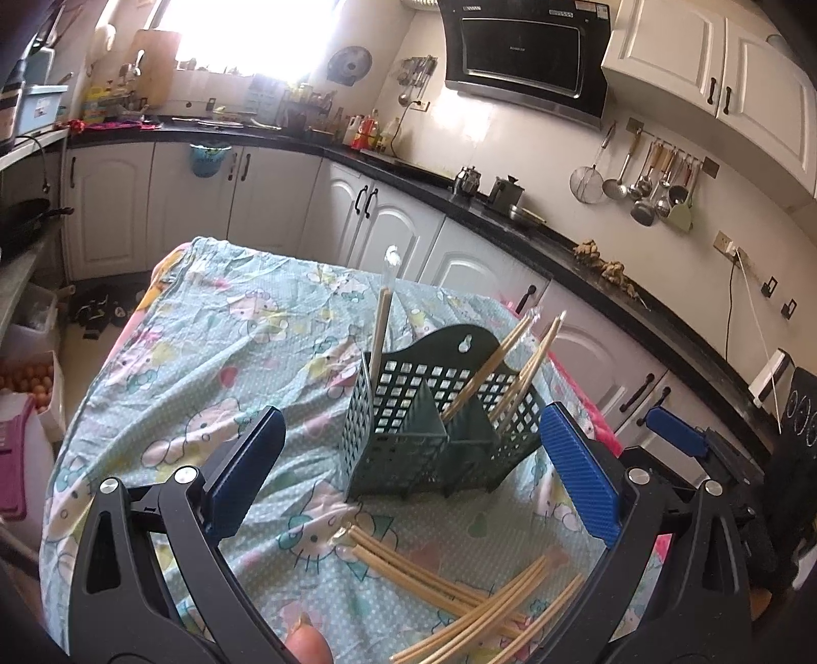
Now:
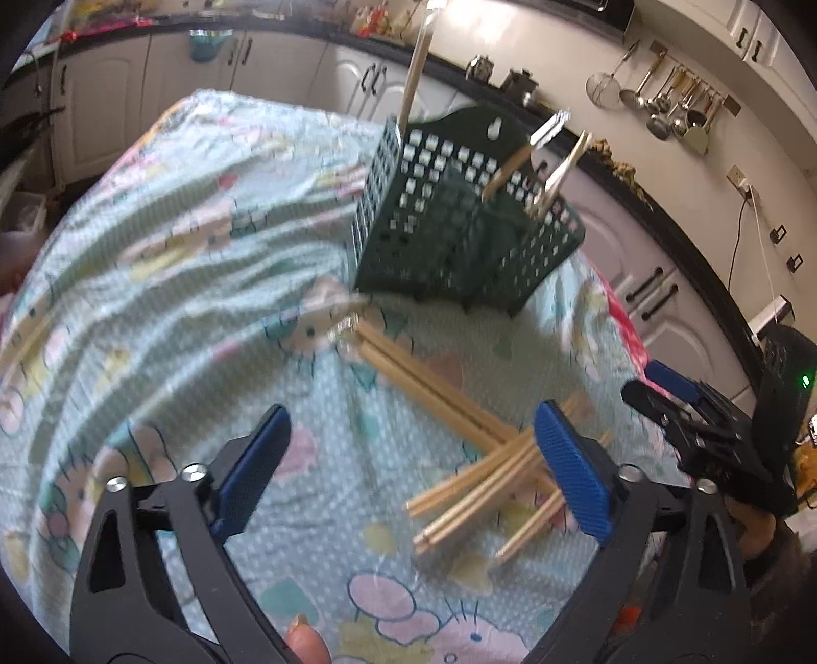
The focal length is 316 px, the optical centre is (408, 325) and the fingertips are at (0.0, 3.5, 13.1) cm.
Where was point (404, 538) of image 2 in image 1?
out of view
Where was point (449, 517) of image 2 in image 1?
[426, 662]
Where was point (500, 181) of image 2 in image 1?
[473, 388]
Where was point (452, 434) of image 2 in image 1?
[428, 606]
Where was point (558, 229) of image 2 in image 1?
[528, 420]
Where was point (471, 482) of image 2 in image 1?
[445, 638]
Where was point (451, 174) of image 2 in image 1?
[425, 398]
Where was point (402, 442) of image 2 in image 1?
[388, 615]
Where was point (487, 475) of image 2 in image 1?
[459, 631]
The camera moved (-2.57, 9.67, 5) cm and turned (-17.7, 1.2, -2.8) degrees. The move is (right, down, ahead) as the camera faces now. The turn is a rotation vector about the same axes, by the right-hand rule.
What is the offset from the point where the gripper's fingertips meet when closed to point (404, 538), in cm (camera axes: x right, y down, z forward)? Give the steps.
In image 1: out of view, so can't triangulate
Estimated depth ≈ 14.3 cm
Right of the camera ≈ -0.2 cm
Down from the camera ≈ 11.5 cm
Offset = (right, down, depth) − fingertips = (-0.2, 11.5, 14.3) − (0.0, 3.5, 13.1) = (-0.2, 8.0, 1.2) cm
Between the fingers? no
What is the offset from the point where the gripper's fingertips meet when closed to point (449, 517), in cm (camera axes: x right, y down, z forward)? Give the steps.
In image 1: (426, 662)
Lens distortion: too large to triangulate
Estimated depth ≈ 14.9 cm
Right of the camera ≈ 2.3 cm
Down from the camera ≈ 10.5 cm
Offset = (right, down, depth) − fingertips = (2.3, 10.5, 14.9) − (0.0, 3.5, 13.1) = (2.3, 7.0, 1.8) cm
Between the fingers? no
